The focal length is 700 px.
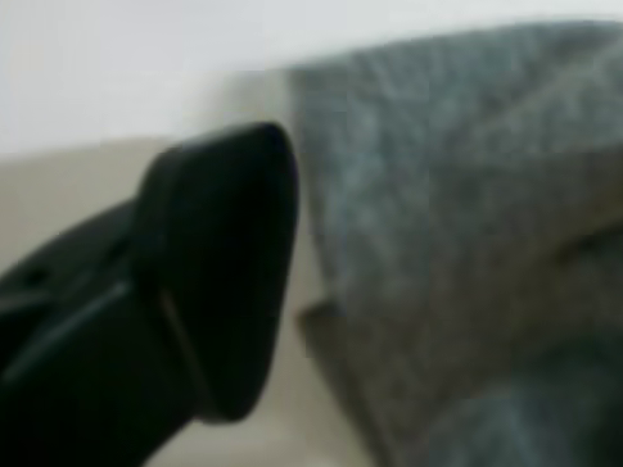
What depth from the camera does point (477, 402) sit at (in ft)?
0.361

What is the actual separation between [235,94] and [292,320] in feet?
0.134

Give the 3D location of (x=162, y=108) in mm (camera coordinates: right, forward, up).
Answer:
(-24, 132, 22)

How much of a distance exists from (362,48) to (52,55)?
0.051 meters

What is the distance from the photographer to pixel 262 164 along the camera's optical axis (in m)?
0.098

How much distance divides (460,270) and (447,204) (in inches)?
0.41

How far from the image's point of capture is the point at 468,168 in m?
0.104

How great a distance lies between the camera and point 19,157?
0.137 metres

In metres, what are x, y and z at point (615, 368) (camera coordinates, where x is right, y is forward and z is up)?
(0.048, 0.105, -0.022)

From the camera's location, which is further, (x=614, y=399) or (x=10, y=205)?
(x=10, y=205)

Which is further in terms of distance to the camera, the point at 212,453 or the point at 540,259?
the point at 212,453

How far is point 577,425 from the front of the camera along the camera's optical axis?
107 millimetres

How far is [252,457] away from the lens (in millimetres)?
139

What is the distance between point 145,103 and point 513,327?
73mm

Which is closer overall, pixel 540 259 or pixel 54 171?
pixel 540 259

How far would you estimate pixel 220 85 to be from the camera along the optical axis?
13.0cm

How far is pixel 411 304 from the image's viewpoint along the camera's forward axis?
0.108 m

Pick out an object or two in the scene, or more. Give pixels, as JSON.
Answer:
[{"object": "t-shirt", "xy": [587, 167]}]
